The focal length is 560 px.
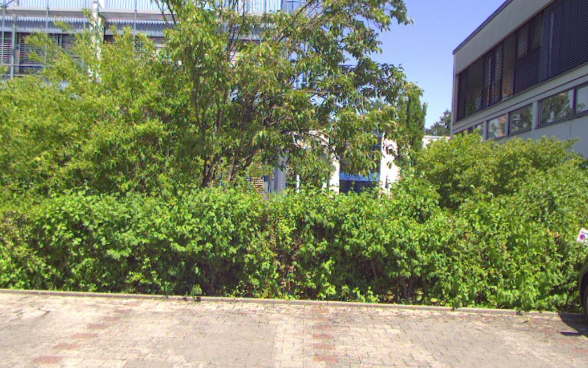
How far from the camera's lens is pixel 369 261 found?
7660mm

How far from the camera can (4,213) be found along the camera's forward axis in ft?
25.5

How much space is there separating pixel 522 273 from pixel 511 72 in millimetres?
17262

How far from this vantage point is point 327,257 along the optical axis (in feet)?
25.7

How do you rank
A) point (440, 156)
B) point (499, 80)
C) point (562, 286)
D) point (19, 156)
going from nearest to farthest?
point (562, 286) < point (19, 156) < point (440, 156) < point (499, 80)

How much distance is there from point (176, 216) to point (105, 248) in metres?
1.03

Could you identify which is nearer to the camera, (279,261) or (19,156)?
(279,261)

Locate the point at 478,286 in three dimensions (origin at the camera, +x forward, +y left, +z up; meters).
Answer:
(7.87, -2.53, -1.36)

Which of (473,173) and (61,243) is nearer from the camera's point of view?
(61,243)

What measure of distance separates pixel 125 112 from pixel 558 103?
56.1ft

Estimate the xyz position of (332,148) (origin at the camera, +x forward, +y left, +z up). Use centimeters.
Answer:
(1014, -68, 62)

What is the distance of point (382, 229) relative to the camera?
7509mm

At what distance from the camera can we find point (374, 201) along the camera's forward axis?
8.07 meters

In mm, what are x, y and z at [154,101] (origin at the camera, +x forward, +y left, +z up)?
(8851, 2229, 1257)

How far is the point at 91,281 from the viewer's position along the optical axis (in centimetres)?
781

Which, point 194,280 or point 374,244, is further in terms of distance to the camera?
point 194,280

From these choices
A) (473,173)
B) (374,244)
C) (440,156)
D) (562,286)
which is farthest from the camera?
(440,156)

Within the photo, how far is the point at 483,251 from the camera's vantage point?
25.5ft

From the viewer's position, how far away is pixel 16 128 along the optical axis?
28.7ft

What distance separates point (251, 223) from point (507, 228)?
11.6 feet

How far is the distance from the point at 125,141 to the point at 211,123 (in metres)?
2.33

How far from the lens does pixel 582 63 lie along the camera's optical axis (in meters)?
16.9

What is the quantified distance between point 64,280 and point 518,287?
242 inches
